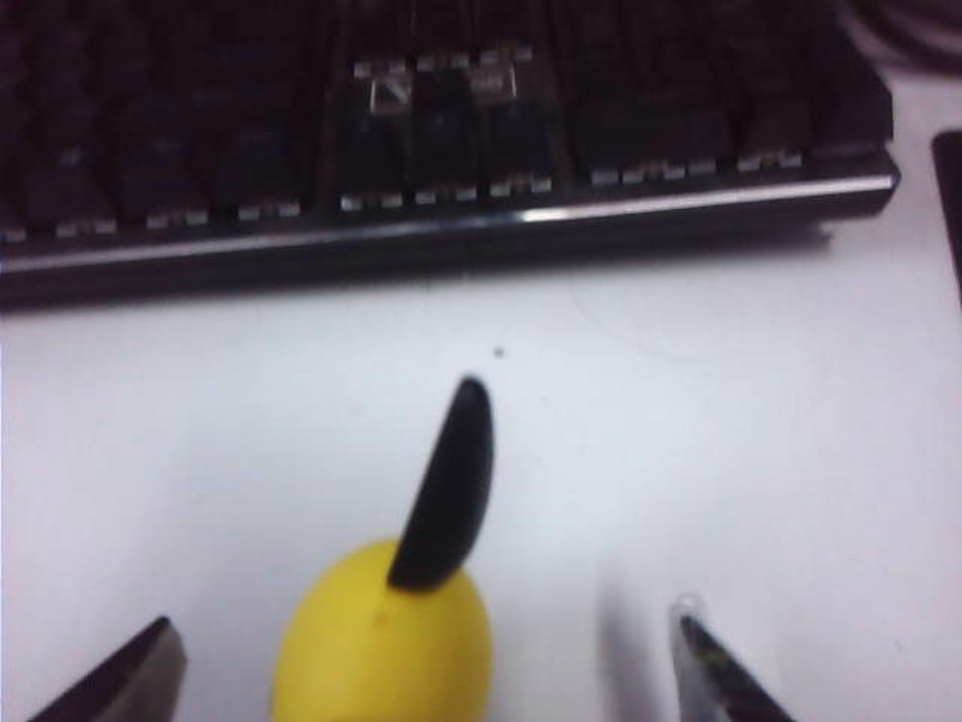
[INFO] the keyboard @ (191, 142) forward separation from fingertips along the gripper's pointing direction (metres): 0.112
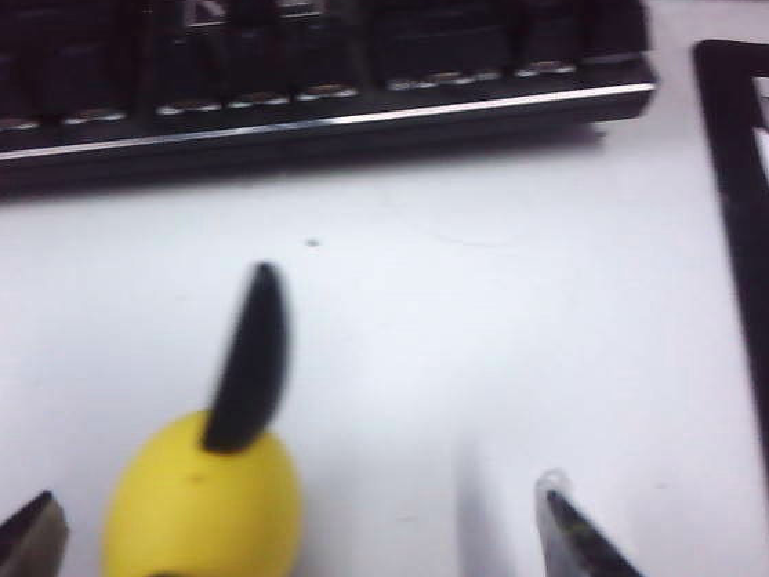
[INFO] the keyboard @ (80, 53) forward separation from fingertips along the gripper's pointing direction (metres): 0.109
